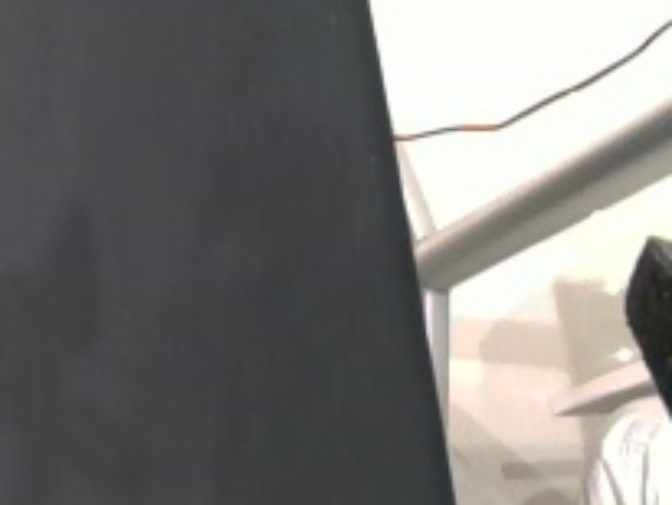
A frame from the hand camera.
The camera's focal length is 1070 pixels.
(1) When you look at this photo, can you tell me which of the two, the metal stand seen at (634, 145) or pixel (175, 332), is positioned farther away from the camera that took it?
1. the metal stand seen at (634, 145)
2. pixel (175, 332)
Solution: 1
